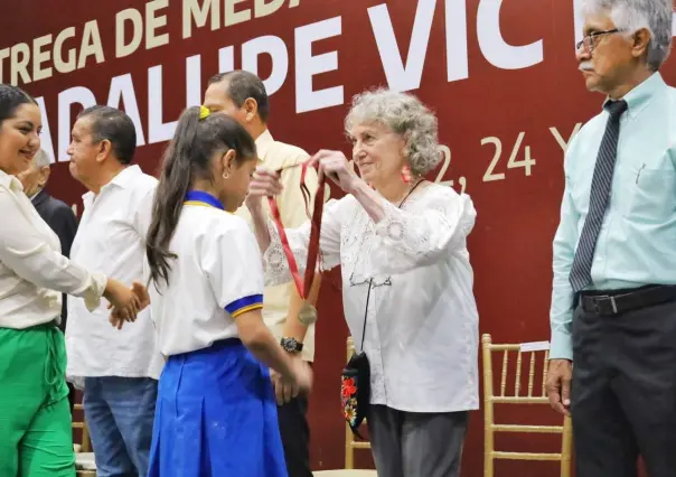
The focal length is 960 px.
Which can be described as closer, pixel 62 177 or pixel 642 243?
pixel 642 243

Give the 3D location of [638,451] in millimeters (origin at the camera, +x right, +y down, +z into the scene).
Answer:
(692, 491, 2205)

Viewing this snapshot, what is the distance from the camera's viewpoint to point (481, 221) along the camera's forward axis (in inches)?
157

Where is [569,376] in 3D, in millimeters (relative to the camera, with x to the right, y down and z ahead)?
(572, 342, 2369)

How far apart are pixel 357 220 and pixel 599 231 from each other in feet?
2.52

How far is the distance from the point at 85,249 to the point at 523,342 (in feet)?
5.70

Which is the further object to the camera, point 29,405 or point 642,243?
point 29,405

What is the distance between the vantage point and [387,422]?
2598 mm

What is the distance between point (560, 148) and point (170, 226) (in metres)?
1.92

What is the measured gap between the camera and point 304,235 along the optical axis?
115 inches

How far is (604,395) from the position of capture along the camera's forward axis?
7.16 ft

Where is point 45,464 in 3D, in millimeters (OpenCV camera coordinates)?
(-877, 675, 2867)

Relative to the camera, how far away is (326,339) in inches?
176

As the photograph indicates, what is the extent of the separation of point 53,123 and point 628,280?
4.33 m

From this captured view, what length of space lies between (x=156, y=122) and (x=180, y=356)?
3063 mm

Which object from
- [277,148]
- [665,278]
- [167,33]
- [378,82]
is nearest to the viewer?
[665,278]

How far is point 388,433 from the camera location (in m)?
2.60

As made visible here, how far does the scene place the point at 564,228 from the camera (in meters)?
2.43

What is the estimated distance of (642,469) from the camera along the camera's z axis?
11.6ft

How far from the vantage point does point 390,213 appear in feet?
8.19

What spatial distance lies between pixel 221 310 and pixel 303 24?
263 centimetres

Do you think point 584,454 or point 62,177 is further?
point 62,177

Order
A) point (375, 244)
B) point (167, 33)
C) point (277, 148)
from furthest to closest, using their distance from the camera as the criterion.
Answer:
point (167, 33), point (277, 148), point (375, 244)
